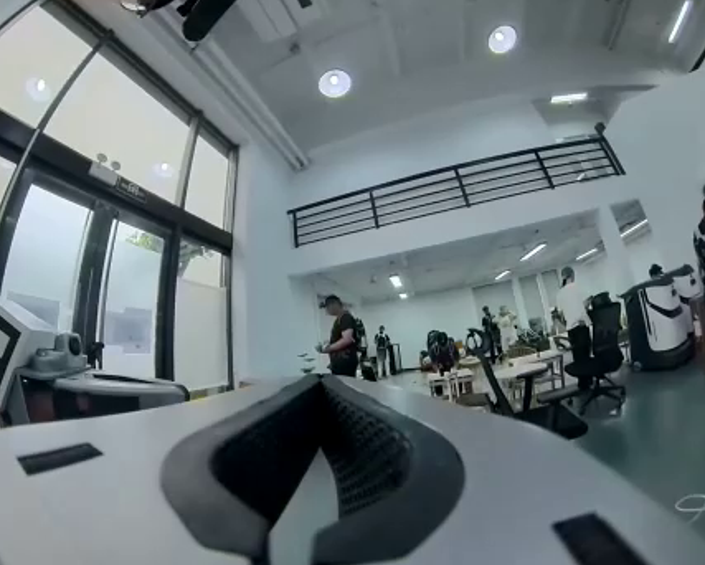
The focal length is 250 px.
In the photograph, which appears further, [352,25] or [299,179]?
[299,179]

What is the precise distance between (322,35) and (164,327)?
16.521 ft

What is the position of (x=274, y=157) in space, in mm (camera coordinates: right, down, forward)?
(-1463, -2376, 4231)

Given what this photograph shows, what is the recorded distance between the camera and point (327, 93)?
332.9 centimetres

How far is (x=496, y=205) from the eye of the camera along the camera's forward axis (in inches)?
138.59

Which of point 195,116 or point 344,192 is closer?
point 195,116

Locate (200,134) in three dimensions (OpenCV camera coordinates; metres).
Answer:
(-2.243, -2.177, 2.900)

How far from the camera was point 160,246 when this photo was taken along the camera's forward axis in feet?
7.10

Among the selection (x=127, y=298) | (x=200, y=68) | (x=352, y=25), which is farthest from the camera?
(x=352, y=25)

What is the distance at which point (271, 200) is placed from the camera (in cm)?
395.6

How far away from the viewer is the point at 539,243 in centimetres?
441.4

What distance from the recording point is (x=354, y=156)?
448.3cm

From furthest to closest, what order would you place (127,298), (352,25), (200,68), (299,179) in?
(299,179) > (352,25) > (200,68) > (127,298)

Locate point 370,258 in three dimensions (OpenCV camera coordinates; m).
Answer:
(0.287, -0.371, 3.894)

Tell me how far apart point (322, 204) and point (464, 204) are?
8.108ft

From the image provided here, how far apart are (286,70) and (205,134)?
6.566 ft

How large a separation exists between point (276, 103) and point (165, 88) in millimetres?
2447

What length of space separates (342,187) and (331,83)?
1830mm

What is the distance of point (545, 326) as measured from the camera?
22.259 feet

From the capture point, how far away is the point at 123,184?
5.362 ft

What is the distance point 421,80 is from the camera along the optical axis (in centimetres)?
409.4

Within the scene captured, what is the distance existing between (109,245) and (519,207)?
5.12 metres

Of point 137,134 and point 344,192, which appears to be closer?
point 137,134
